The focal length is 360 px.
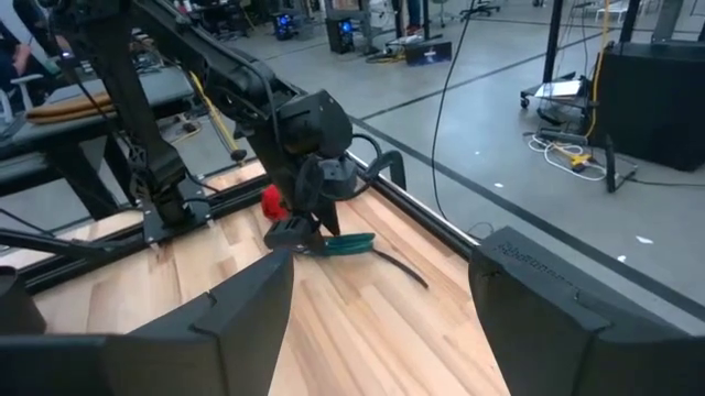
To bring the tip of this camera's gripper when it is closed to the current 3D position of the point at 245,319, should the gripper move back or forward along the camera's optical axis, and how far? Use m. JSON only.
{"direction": "back", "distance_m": 0.043}

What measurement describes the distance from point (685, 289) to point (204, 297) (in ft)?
6.093

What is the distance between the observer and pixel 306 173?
45.1 cm

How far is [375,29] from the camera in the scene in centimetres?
532.1

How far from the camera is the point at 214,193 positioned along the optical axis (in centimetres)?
76.2

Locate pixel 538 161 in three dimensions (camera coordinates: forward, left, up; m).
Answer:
(2.242, -1.196, 0.248)

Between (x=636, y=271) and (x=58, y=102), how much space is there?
214.8 cm

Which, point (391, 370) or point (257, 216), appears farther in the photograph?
point (257, 216)

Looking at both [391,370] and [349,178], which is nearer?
[391,370]

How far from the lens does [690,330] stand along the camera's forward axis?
1220 millimetres

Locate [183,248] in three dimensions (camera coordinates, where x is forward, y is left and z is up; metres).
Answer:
(0.655, 0.305, -0.088)

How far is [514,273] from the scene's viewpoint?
8.4 centimetres

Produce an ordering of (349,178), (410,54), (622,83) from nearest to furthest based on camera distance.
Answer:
1. (349,178)
2. (622,83)
3. (410,54)

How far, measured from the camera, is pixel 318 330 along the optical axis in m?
0.465

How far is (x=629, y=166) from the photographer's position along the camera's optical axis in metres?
2.005

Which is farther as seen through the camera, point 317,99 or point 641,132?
point 641,132

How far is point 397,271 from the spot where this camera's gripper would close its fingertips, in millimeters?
433

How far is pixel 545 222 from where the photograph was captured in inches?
69.81

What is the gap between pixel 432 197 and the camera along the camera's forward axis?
6.953 feet

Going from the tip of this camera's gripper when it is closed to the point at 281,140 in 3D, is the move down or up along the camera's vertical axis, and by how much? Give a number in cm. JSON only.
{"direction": "up", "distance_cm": 9.1}

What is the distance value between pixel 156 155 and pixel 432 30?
540.5 cm

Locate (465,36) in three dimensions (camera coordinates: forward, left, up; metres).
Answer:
(5.106, -1.678, 2.358)

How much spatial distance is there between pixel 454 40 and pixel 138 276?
16.635ft

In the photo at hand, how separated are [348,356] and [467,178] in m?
1.961

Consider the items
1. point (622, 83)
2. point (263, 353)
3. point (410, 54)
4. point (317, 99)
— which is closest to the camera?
point (263, 353)

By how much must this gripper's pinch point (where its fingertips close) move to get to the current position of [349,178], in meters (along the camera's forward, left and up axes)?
(0.362, 0.010, 0.047)

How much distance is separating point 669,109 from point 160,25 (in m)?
2.365
